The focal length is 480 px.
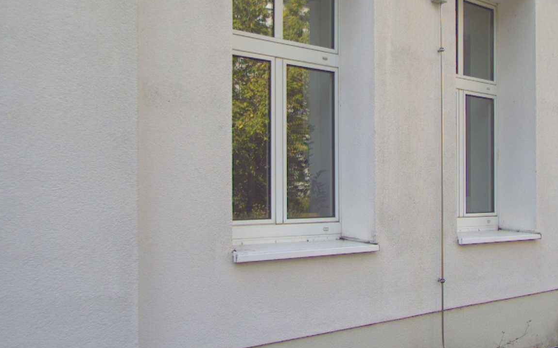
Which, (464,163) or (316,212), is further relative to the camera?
(464,163)

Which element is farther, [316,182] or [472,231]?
[472,231]

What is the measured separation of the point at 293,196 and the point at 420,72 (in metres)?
1.37

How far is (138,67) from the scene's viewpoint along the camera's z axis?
2604 millimetres

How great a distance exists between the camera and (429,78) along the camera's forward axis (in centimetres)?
380

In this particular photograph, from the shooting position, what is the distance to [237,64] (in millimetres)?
3317

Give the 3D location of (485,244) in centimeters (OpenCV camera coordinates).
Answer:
(199, 66, 455)

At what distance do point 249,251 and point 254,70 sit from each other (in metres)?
1.19

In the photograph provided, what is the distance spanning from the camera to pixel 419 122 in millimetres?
3692

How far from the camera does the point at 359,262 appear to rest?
10.8 ft

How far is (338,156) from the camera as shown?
3.79m

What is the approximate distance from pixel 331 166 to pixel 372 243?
678 millimetres

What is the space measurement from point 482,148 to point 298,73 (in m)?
2.53

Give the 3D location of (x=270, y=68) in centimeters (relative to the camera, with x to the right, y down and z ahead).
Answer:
(-6, -74, 351)

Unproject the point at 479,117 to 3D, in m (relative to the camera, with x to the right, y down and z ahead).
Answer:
(2.14, -0.58, 5.06)

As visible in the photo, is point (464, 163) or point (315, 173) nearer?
point (315, 173)

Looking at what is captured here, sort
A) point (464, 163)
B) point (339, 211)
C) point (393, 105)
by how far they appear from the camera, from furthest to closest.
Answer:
point (464, 163) → point (339, 211) → point (393, 105)

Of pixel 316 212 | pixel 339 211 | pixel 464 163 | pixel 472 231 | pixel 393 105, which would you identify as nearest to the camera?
pixel 393 105

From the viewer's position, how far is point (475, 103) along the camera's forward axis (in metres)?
4.78

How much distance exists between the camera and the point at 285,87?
3551 millimetres

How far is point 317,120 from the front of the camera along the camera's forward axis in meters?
4.20

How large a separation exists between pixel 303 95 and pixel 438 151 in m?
1.26

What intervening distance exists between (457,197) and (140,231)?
311 centimetres
